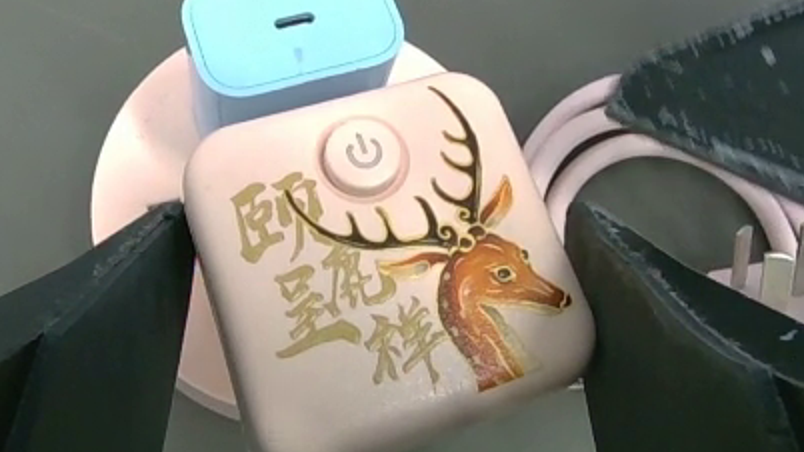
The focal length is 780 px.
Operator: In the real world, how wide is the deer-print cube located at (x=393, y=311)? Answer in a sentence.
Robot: I'd estimate 5.2 centimetres.
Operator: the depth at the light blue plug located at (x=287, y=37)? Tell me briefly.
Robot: Estimated at 14.8 centimetres.
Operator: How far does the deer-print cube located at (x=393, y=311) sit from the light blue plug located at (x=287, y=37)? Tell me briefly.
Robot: Approximately 5.9 centimetres.
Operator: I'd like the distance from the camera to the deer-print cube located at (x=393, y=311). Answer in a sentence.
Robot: I'd estimate 11.2 centimetres.
